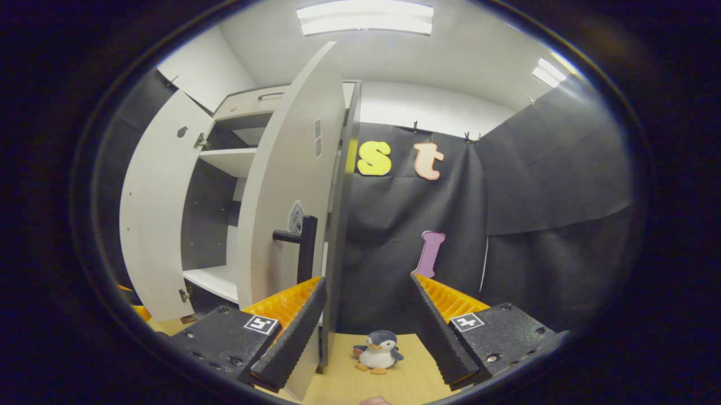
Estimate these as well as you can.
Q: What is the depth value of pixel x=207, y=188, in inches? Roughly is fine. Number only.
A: 19
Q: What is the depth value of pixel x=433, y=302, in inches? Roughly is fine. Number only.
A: 4
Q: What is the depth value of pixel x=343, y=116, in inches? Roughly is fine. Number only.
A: 15
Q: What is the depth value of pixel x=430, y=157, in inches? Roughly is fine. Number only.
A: 36
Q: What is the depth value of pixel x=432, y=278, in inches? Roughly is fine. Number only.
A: 32
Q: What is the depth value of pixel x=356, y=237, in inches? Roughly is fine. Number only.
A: 34
